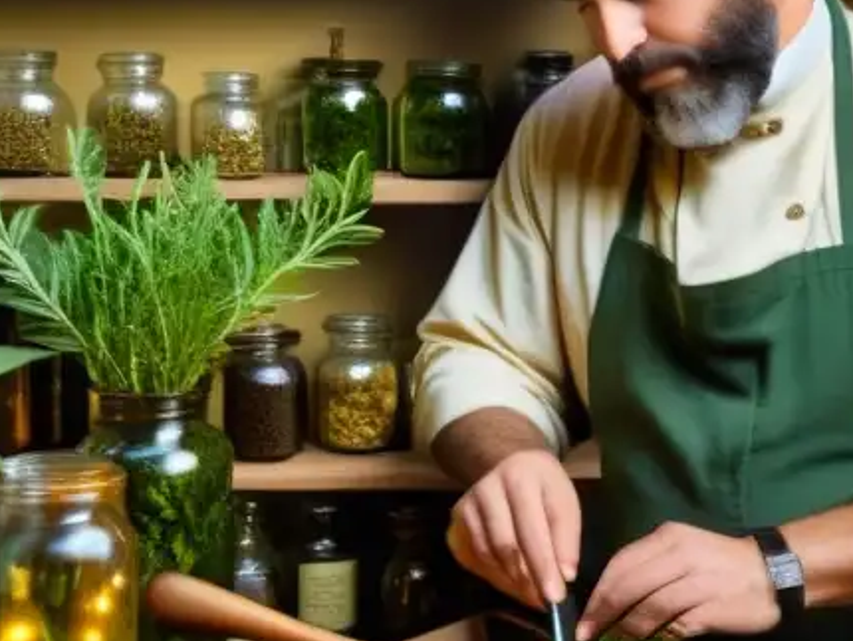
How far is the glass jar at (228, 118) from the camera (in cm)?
229.9
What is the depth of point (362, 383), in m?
2.338
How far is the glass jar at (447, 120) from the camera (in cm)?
229.3
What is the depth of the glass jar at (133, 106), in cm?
229.7
